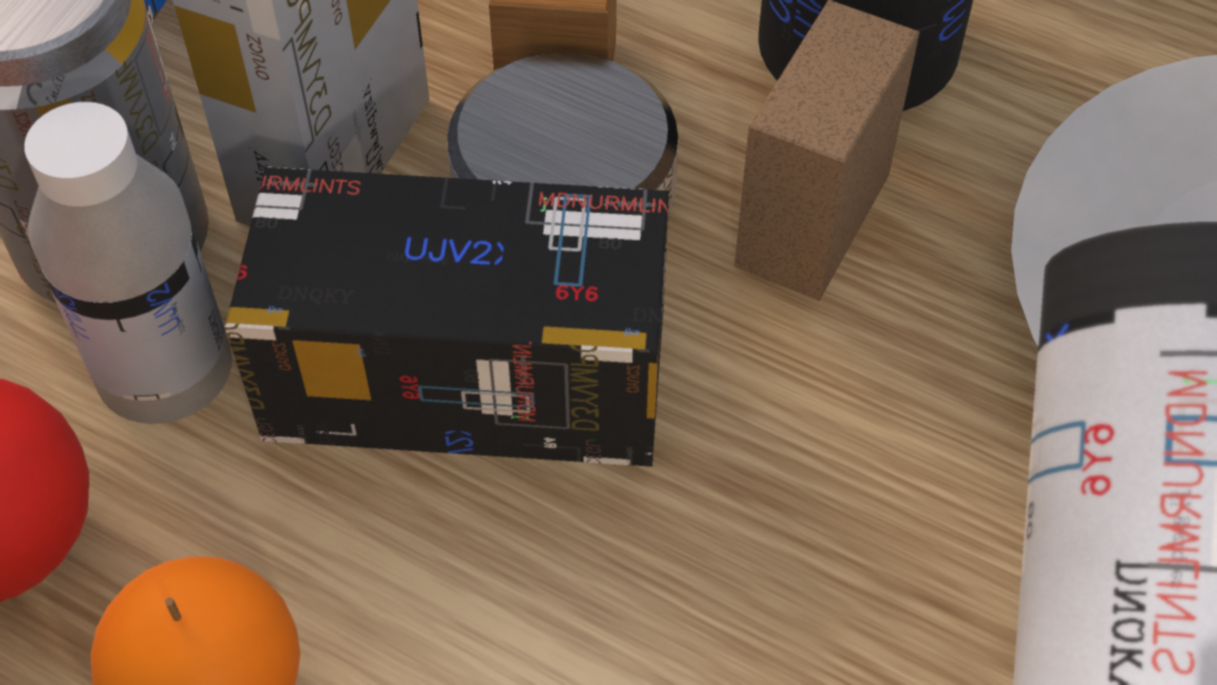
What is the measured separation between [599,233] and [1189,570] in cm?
29.2

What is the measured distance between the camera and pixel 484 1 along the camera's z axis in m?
0.70

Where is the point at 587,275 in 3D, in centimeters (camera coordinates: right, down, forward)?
(-0.7, -2.1, 53.0)

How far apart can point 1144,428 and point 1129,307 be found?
0.88 inches

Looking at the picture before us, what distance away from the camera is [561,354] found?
1.700 ft

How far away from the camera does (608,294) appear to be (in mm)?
526

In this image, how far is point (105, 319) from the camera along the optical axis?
1.736 ft

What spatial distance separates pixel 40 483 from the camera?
1.658ft

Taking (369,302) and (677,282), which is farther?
(677,282)

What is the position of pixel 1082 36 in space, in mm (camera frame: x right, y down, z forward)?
(195, -126, 688)

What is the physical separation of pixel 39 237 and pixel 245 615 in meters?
0.13

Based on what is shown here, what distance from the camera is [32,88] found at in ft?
1.69

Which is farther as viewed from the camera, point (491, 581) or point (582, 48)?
point (582, 48)

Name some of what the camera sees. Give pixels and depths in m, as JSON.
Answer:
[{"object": "box", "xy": [453, 315], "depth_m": 0.521}]

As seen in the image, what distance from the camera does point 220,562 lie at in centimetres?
49.7

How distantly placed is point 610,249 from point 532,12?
0.14 metres

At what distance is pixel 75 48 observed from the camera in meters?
0.51
